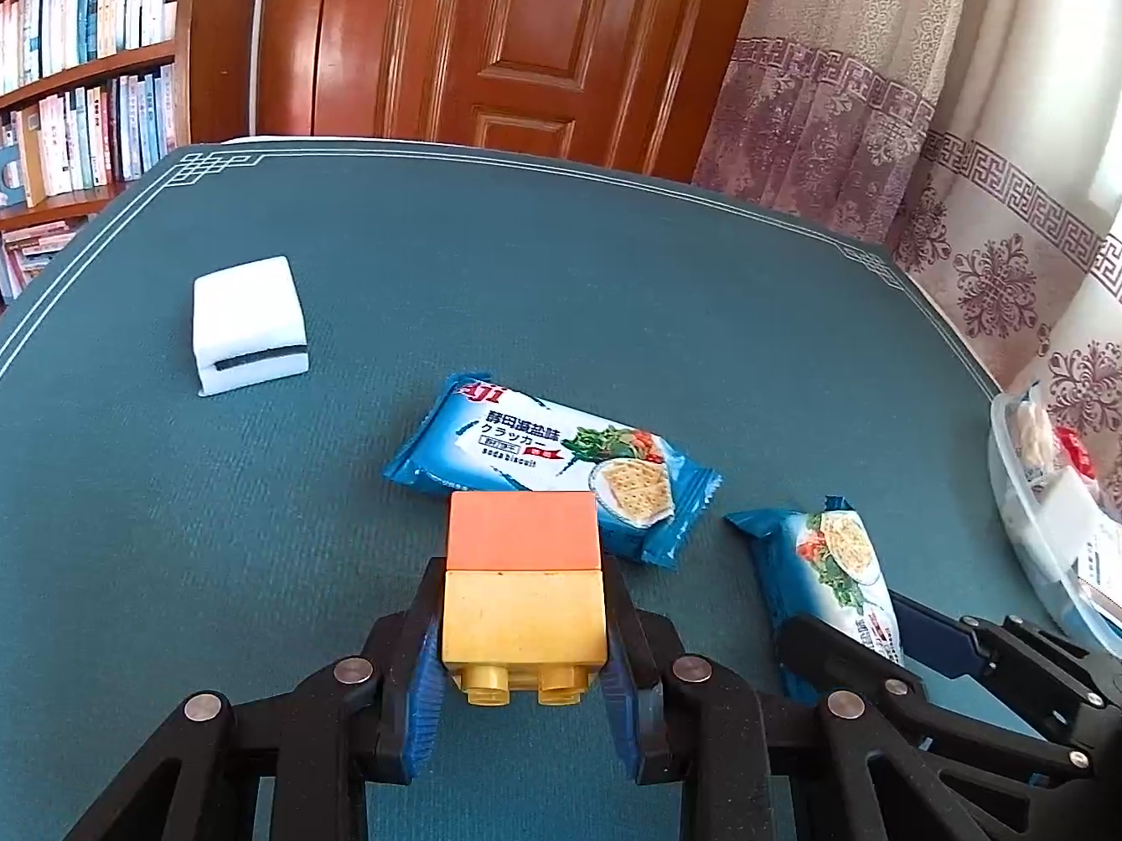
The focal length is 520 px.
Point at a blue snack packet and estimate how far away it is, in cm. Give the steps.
Location: (483, 435)
Endpoints: (421, 421), (699, 512)
Apparent size = sqrt((699 - 421)^2 + (512 - 421)^2) = 293 px
Actual size: about 10.0 cm
Distance = focal length * actual size / apparent size = 520 * 10.0 / 293 = 17.7 cm
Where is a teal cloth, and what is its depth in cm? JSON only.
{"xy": [97, 542], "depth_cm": 12.7}
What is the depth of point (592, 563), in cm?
10.2
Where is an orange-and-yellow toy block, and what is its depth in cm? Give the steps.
Location: (525, 621)
Endpoints: (444, 599), (603, 598)
Apparent size = sqrt((603 - 444)^2 + (599 - 598)^2) = 159 px
Actual size: about 3.1 cm
Distance = focal length * actual size / apparent size = 520 * 3.1 / 159 = 10.1 cm
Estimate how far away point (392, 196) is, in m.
0.313
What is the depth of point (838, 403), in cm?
25.6
